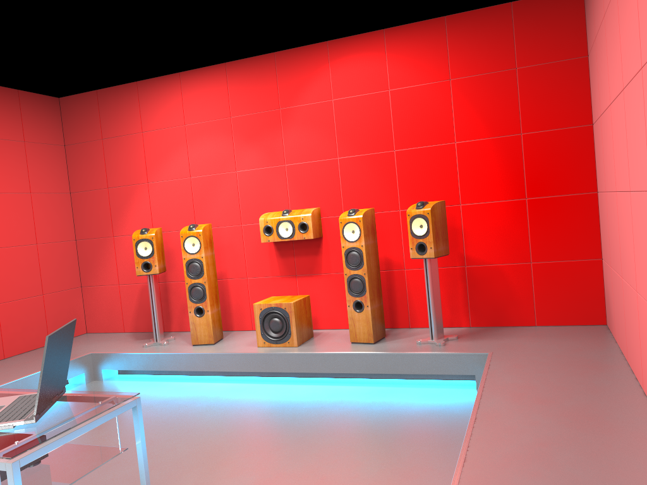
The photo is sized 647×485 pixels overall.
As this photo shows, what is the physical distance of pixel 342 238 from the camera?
14.3ft

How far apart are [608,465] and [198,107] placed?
4.43 meters

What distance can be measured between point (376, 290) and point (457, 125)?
1469mm

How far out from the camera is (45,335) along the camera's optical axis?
5494 mm

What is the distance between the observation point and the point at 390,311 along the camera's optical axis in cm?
479

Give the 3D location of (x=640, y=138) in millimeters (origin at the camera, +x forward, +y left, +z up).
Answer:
(2404, -1359, 446)

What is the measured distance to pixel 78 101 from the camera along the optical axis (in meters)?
5.77

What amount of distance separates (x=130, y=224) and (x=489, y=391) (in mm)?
4017

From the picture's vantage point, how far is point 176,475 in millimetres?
2918

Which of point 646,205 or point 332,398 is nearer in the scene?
point 646,205

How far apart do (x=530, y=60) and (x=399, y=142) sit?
45.6 inches

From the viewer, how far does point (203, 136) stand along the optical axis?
208 inches

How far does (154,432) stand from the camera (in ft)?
11.7

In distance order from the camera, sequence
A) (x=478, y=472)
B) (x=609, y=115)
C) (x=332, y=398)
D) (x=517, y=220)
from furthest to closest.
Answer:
(x=517, y=220), (x=332, y=398), (x=609, y=115), (x=478, y=472)

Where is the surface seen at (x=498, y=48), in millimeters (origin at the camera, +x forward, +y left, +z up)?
(4316, -1346, 1497)

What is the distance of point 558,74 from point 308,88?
2.02 m

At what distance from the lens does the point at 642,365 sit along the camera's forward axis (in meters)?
2.77

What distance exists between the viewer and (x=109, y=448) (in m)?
2.12

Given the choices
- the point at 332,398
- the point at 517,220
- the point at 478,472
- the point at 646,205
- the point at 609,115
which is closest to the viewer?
the point at 478,472

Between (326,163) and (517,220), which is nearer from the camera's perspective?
(517,220)

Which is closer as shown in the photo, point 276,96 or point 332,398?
point 332,398

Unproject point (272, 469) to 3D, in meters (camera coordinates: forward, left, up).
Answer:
(2.89, 0.27, -1.17)

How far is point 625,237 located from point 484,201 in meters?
1.49
